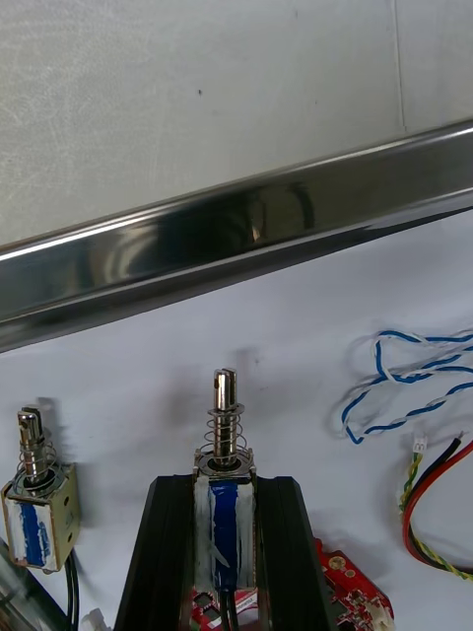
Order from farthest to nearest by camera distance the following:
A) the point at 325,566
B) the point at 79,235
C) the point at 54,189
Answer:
the point at 325,566 > the point at 54,189 > the point at 79,235

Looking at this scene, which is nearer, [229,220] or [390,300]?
[229,220]

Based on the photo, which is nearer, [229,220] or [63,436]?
[229,220]

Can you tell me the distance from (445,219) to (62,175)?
0.314 ft

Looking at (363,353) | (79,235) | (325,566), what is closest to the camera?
(79,235)

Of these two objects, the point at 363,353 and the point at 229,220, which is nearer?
the point at 229,220

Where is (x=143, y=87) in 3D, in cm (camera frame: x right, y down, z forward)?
(-1.8, -4.8, 8.4)

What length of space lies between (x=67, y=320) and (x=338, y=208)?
72 millimetres

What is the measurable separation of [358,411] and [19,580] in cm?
13.0

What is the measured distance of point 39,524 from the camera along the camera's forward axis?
0.359 ft

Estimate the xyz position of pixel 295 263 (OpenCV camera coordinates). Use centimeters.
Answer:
(1.8, -1.1, 10.0)

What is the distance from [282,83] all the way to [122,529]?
0.142 metres

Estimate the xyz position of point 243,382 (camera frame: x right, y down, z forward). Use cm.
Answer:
(0.5, 2.2, 11.3)

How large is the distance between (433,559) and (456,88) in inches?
6.34

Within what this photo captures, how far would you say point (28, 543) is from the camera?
11.2cm

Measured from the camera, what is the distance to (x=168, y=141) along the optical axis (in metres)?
0.088

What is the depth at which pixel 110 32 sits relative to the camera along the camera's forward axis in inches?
3.14

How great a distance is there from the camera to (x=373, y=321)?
109 millimetres

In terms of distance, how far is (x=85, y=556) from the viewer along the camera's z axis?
0.440 feet

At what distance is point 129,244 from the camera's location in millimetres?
68

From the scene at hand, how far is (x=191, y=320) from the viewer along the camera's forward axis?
104 mm

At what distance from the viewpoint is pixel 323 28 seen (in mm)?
83

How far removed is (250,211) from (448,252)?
0.066m
